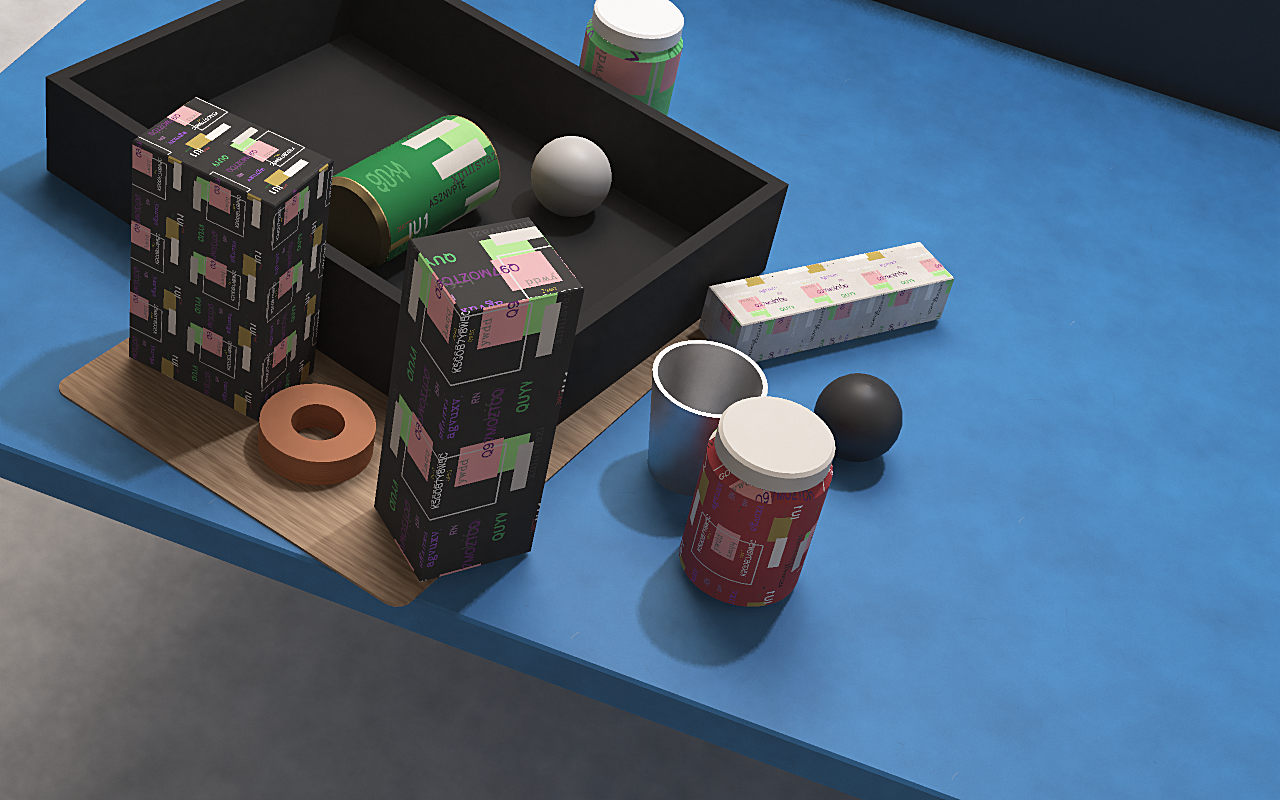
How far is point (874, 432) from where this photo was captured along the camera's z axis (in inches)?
49.71

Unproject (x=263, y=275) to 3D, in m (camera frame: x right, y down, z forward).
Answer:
(-0.215, -0.071, 1.154)

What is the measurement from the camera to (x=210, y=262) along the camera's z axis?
1.168 m

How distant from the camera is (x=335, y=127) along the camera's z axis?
1.466 m

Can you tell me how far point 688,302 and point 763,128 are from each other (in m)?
0.281

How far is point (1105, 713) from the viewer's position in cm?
117.3

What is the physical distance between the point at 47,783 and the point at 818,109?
34.77 inches

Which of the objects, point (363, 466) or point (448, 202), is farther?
point (448, 202)

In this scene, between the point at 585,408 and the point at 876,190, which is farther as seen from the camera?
the point at 876,190

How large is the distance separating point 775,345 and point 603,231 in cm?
16.2

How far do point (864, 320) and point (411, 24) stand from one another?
1.376 feet

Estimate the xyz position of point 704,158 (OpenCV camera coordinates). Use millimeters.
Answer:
(45, -168, 1407)

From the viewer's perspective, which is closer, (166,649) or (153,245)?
(153,245)

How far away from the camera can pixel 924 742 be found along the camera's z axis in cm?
113.1

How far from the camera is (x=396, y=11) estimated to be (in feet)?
4.991

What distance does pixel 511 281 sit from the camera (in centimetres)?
104.8

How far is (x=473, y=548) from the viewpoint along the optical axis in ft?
3.788
